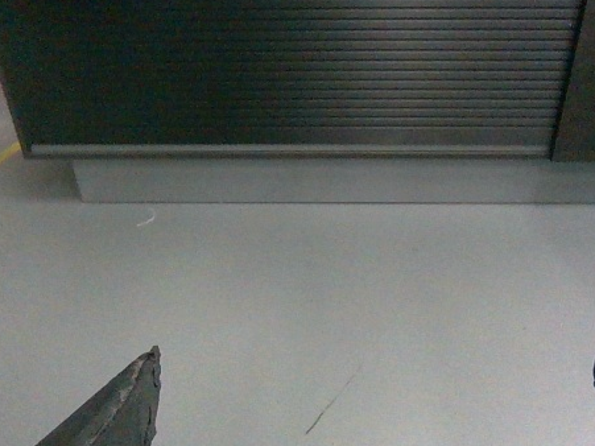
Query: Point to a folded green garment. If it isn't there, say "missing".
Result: missing
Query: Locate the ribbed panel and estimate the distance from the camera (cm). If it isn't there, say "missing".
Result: x=288, y=37, 123 cm
